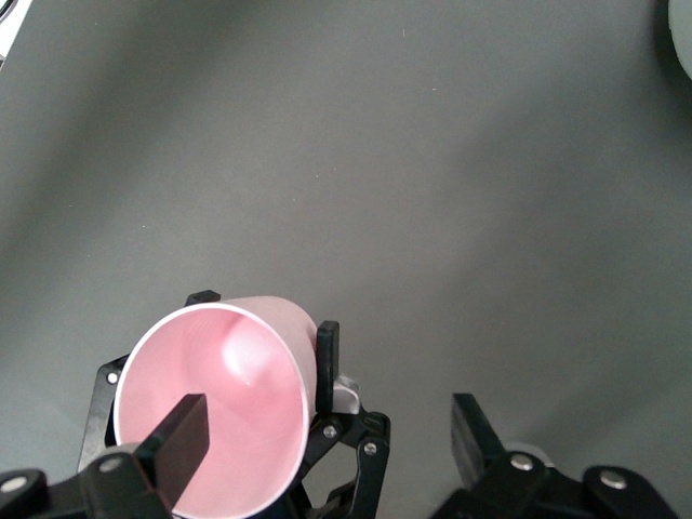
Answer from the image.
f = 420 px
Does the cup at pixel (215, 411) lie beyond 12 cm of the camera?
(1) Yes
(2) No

(1)

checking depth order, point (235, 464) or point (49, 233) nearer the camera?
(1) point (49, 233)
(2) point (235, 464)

(2)

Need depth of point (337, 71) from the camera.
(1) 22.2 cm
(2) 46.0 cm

(2)

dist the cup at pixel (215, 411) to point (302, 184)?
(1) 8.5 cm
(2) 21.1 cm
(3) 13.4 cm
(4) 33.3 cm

(4)

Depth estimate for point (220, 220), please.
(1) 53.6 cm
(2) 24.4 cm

(1)

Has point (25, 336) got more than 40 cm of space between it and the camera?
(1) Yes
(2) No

(1)

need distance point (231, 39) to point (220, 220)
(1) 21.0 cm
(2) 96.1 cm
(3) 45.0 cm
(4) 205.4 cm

(1)

